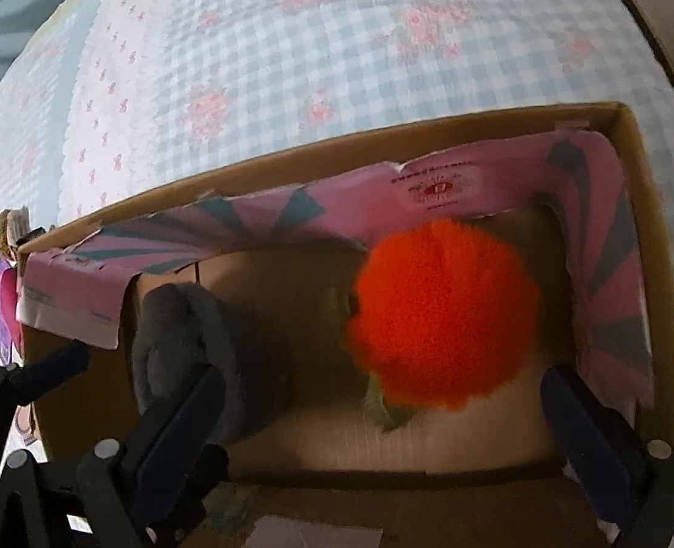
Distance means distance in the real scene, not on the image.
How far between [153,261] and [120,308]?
0.215 feet

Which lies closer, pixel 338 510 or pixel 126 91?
pixel 338 510

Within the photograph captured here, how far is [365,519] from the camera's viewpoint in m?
0.156

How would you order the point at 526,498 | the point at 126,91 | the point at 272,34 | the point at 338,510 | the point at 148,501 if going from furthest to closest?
the point at 126,91 → the point at 272,34 → the point at 338,510 → the point at 526,498 → the point at 148,501

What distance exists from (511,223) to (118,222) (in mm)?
179

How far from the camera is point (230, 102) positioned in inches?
9.45

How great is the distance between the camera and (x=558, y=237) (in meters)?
0.155

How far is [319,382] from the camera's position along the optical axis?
7.80 inches

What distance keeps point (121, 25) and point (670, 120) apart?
518 mm

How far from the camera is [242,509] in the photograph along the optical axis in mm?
176

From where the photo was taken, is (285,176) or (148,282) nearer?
(285,176)

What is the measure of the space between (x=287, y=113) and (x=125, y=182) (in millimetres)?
160

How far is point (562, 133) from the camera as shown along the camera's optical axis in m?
0.087

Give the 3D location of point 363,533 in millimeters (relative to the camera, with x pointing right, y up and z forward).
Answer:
(9, -121, 145)

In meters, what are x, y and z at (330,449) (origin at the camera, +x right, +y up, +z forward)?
(-0.006, -0.097, 0.194)

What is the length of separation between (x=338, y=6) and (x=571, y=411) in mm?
268

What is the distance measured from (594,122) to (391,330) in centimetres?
9.6

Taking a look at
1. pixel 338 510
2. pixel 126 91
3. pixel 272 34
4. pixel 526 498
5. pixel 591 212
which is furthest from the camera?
pixel 126 91

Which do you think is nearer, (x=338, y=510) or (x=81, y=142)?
(x=338, y=510)

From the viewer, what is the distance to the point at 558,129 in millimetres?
86

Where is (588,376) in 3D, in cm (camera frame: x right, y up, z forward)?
(10.5, -4.5, 12.9)

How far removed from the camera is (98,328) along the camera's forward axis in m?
0.225

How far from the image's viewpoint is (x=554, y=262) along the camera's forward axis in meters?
0.156
